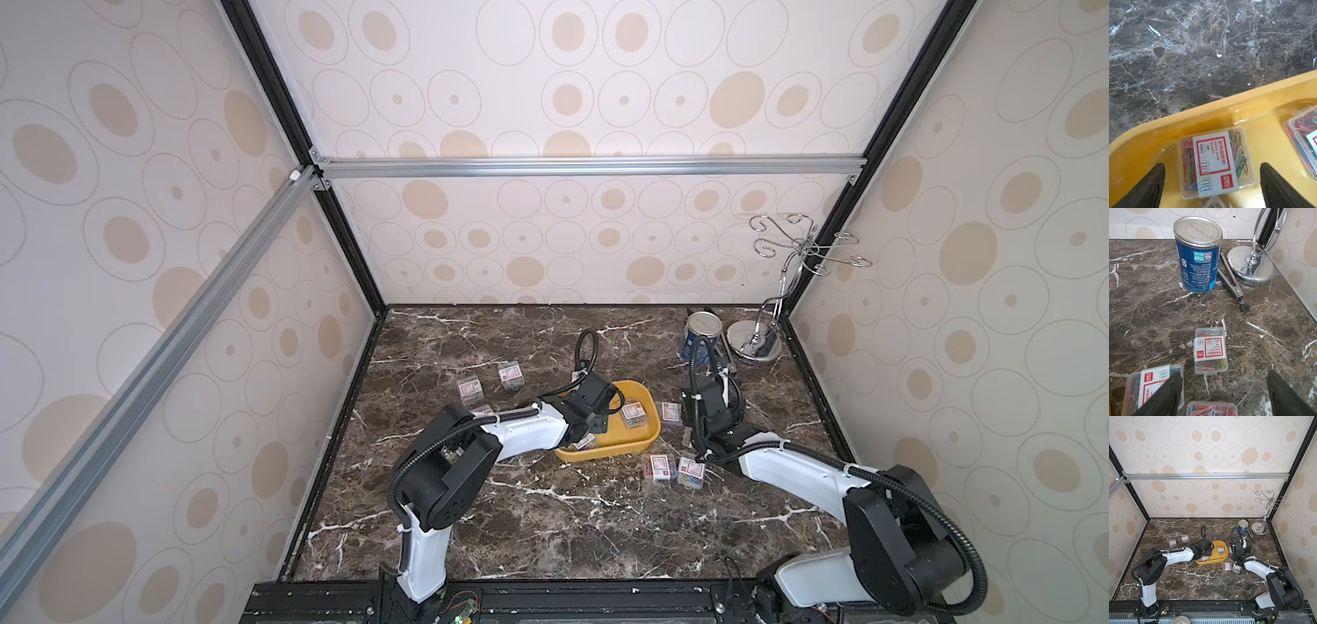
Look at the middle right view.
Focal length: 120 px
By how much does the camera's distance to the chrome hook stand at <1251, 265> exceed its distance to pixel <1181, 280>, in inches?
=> About 1.8 inches
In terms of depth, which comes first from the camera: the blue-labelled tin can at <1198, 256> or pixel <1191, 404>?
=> Pixel <1191, 404>
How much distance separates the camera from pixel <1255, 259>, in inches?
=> About 12.7 inches
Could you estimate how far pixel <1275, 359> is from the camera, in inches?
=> About 8.5 inches
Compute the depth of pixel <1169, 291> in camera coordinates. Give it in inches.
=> About 10.7 inches
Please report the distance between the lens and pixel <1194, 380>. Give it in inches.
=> About 7.5 inches
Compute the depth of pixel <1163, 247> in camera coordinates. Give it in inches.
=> About 13.7 inches
